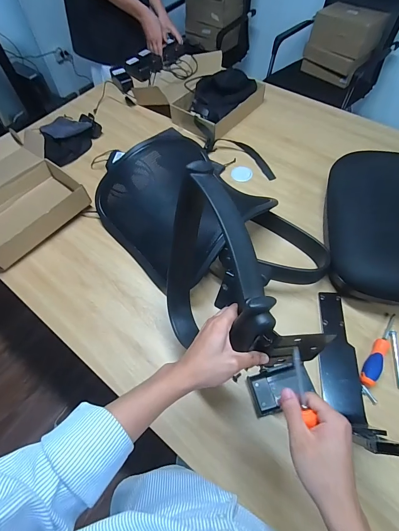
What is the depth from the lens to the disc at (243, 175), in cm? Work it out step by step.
Opposite edges: (230, 174), (252, 174)
Real span parallel to the image plane: about 7.1 cm
Span in the image = 252 - 230 = 22 px
Focal length: about 290 px
Depth = focal length * real span / span in the image = 290 * 7.1 / 22 = 93.6 cm
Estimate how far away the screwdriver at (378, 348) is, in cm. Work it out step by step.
Opposite edges: (393, 314), (366, 387)
Real span parallel to the image plane: about 16.5 cm
Span in the image = sqrt((393 - 366)^2 + (387 - 314)^2) = 78 px
Depth = focal length * real span / span in the image = 290 * 16.5 / 78 = 61.3 cm
